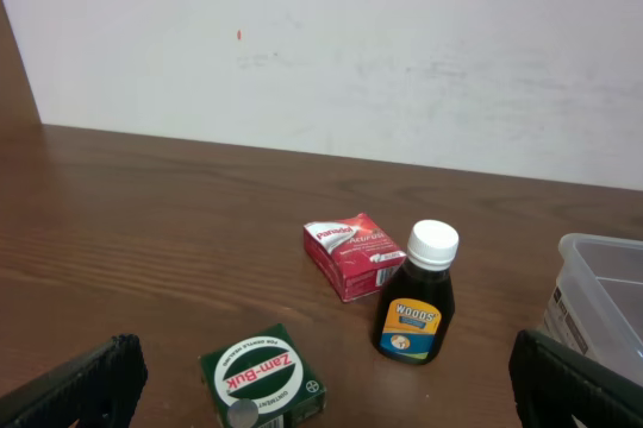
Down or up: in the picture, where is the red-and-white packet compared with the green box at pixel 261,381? up
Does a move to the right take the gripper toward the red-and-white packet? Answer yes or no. Yes.
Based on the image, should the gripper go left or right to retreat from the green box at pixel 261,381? right
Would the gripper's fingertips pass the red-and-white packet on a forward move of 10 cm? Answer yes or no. No.
